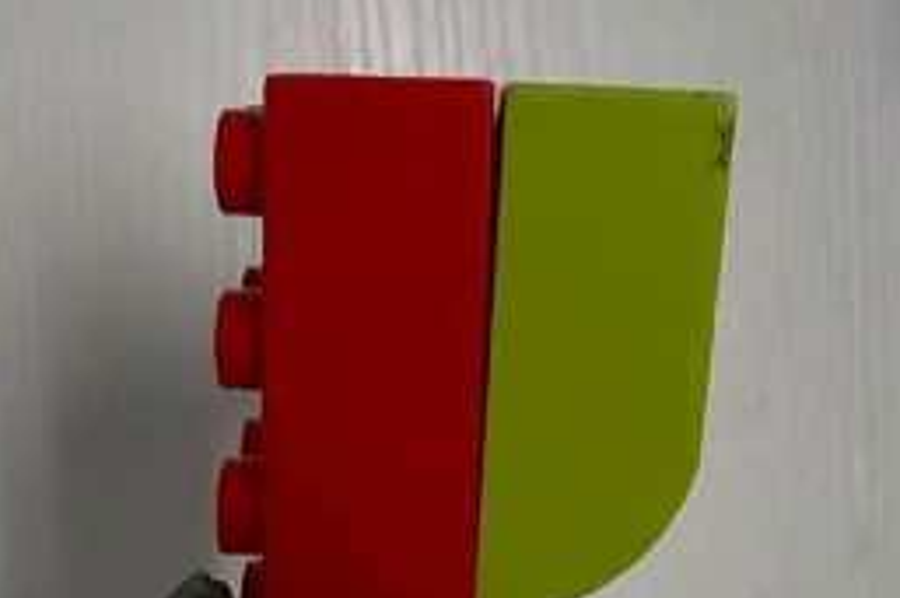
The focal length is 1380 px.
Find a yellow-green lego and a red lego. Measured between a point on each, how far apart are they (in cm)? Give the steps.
Yellow-green lego: pixel (611, 176), depth ≈ 11.6 cm
Red lego: pixel (355, 326), depth ≈ 11.8 cm
Gap in the image plane ≈ 2.5 cm
Depth gap = 11.8 - 11.6 = 0.2 cm
Total distance = √(gap in the image plane² + depth gap²) = √(2.5² + 0.2²) = 2.5 cm
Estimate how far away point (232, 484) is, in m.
0.124
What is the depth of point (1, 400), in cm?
22.5
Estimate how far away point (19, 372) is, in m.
0.226
